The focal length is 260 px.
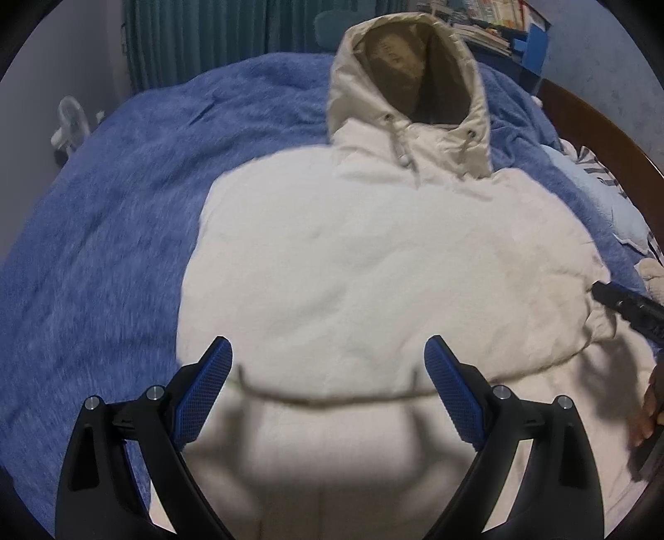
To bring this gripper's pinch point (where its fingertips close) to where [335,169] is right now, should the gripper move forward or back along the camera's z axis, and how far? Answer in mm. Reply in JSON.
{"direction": "forward", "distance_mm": 149}

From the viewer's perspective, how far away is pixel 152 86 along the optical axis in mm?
1250

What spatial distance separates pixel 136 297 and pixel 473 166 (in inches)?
17.52

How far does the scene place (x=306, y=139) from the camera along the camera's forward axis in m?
0.372

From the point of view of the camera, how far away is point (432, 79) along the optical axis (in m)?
0.321

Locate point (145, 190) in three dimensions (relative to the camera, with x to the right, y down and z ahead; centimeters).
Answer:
(-25.0, -11.0, 26.6)

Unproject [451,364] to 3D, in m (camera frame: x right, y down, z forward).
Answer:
(0.046, 0.035, 0.085)

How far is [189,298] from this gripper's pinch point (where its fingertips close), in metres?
0.105

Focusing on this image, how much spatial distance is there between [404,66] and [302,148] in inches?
8.83

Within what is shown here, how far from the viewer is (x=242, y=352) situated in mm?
148

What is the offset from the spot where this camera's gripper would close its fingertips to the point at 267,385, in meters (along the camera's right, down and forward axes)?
(-0.037, 0.034, 0.009)

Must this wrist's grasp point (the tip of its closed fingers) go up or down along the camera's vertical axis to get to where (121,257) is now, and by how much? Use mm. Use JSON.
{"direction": "up", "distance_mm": 50}

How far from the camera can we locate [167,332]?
0.175 m

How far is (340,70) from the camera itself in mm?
287

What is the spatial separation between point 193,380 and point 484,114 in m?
0.421

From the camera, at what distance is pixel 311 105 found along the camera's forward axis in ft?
1.336

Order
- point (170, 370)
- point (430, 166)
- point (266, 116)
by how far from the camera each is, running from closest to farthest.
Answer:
point (170, 370) < point (430, 166) < point (266, 116)

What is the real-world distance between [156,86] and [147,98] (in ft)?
5.004

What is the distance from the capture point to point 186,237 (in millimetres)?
234

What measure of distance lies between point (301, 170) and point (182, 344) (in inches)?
8.86

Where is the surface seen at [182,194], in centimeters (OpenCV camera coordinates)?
(-18.7, -9.8, 27.6)

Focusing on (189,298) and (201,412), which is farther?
(189,298)

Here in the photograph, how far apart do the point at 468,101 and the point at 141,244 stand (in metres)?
0.478

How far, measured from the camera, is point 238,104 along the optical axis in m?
0.453

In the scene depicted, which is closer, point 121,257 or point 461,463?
point 461,463

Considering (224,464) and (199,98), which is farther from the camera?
(199,98)

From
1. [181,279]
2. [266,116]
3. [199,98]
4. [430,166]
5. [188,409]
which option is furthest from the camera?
[199,98]
